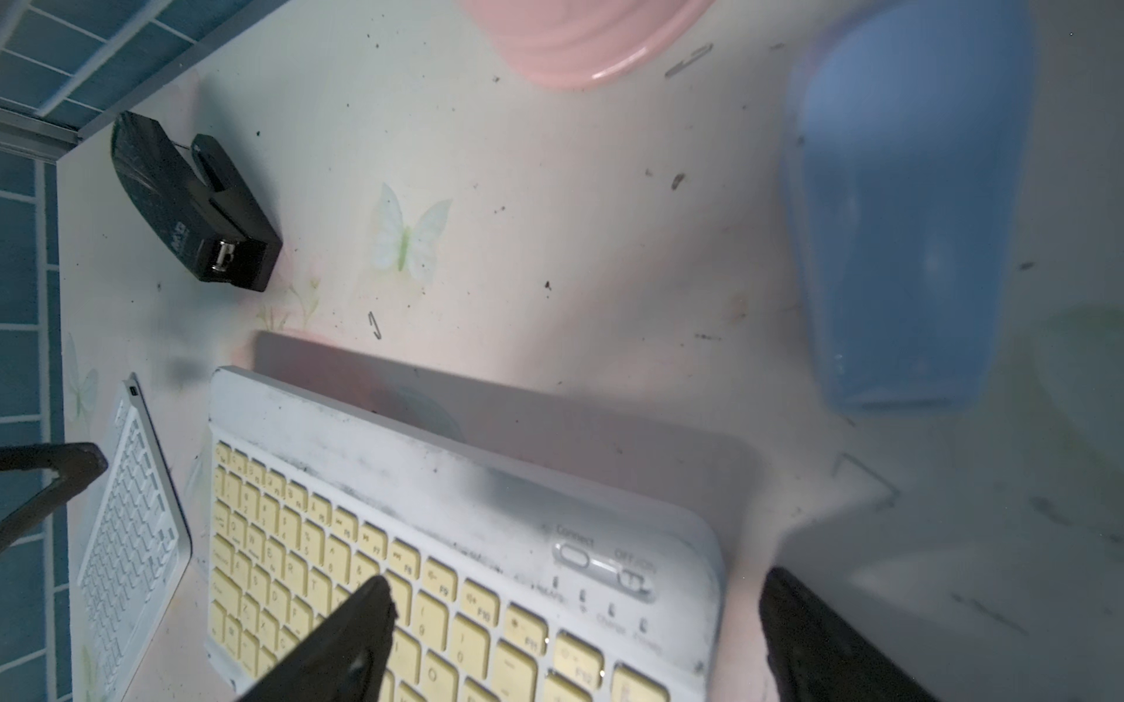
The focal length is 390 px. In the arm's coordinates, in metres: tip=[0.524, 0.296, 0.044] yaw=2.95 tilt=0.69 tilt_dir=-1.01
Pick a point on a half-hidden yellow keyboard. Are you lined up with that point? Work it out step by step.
Half-hidden yellow keyboard: pixel (552, 622)
Spot straight below the gripper: (586, 572)
Offset right in the image: about -0.011 m
Offset up in the image: about -0.016 m
Image right, in the arm's axes = (cos(yaw), sin(yaw)) = (cos(2.95), sin(2.95)) = (-0.982, 0.190)
Image up, in the arm's axes = (-sin(yaw), cos(yaw)) = (-0.190, -0.982)
Move = offset right * image right + offset up * image up = -0.011 * (-0.982, 0.190) + (-0.016) * (-0.190, -0.982) = (0.014, 0.014) m
New position = tip + move = (0.524, 0.296) + (0.014, 0.014) = (0.538, 0.310) m
Distance to move = sqrt(0.014^2 + 0.014^2) = 0.01980 m
Lined up (within 0.02 m)? 0.01980 < 0.02, so yes
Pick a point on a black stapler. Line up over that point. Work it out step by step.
Black stapler: pixel (205, 215)
Spot straight below the gripper: (586, 572)
Offset right in the image: about -0.189 m
Offset up in the image: about 0.115 m
Image right, in the arm's axes = (cos(yaw), sin(yaw)) = (cos(2.95), sin(2.95)) = (-0.982, 0.190)
Image up, in the arm's axes = (-sin(yaw), cos(yaw)) = (-0.190, -0.982)
Move = offset right * image right + offset up * image up = -0.189 * (-0.982, 0.190) + 0.115 * (-0.190, -0.982) = (0.164, -0.149) m
New position = tip + move = (0.524, 0.296) + (0.164, -0.149) = (0.688, 0.147) m
Distance to move = sqrt(0.164^2 + (-0.149)^2) = 0.222 m
Already lined up (within 0.02 m)? 0.222 >= 0.02, so no
